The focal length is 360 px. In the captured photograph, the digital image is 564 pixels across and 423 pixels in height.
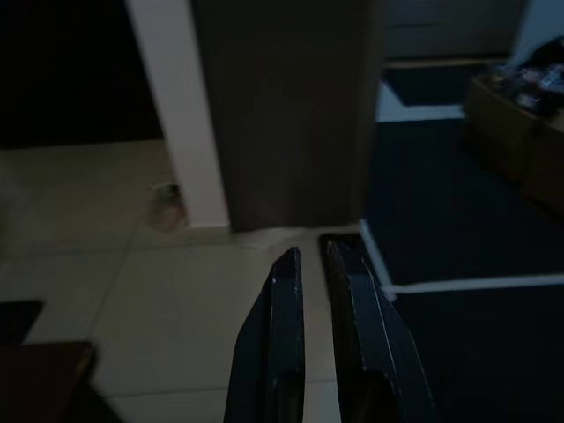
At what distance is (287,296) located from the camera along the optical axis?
0.081 m

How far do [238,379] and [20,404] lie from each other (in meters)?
0.234

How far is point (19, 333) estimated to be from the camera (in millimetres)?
1049

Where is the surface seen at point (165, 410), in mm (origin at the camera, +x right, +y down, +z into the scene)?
(-289, 476, 858)

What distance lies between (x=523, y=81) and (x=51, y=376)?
68.00 inches

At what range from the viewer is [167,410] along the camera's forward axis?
33.78 inches

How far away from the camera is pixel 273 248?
1.272 meters

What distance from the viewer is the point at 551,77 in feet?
4.357

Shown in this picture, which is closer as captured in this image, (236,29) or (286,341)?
(286,341)

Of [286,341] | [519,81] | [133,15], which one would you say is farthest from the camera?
[519,81]

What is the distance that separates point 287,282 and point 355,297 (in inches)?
0.65

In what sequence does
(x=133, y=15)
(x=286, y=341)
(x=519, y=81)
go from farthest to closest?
1. (x=519, y=81)
2. (x=133, y=15)
3. (x=286, y=341)

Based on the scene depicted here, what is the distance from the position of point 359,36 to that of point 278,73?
23.0 cm

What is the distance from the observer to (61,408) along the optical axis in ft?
0.716

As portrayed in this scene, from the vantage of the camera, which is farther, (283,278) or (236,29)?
(236,29)

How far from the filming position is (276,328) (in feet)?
0.238

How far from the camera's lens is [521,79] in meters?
1.434

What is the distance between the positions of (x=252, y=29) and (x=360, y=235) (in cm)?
75.4

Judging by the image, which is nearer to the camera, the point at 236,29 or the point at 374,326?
the point at 374,326

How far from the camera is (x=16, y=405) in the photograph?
219 millimetres

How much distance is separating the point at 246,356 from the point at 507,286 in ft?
4.016

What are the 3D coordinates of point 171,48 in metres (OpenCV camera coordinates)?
(-0.295, -0.417, 0.924)

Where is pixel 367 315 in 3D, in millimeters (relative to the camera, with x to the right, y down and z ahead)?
(17, 21, 74)
